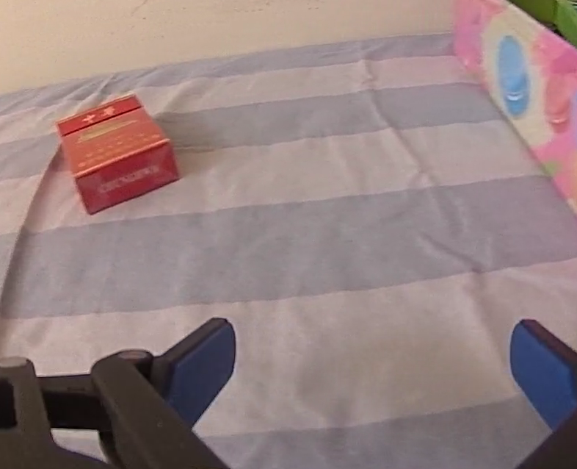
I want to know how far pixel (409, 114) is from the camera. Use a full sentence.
Pixel (409, 114) appears at a camera distance of 306 mm.
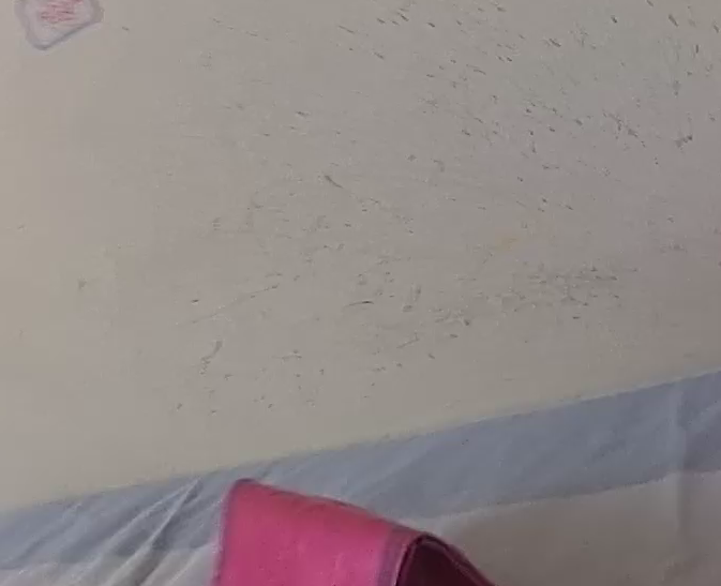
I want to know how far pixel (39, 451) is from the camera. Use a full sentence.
Pixel (39, 451) appears at a camera distance of 379 mm.
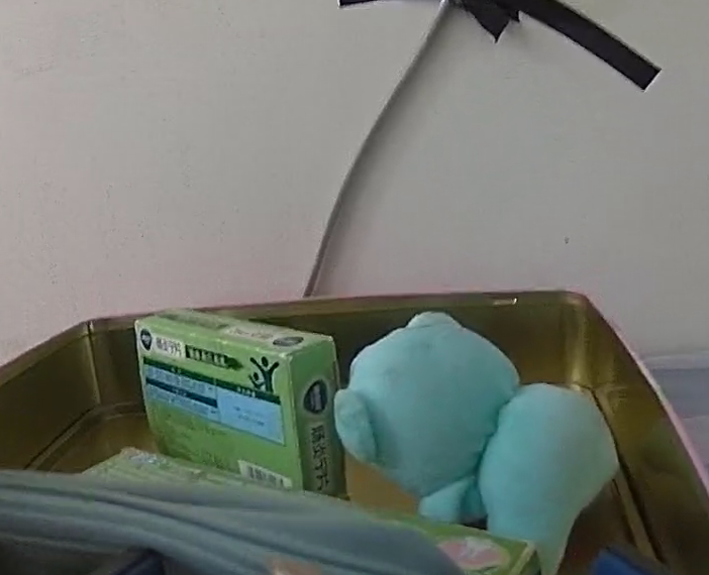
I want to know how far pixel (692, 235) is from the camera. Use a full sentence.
Pixel (692, 235) appears at a camera distance of 436 mm.
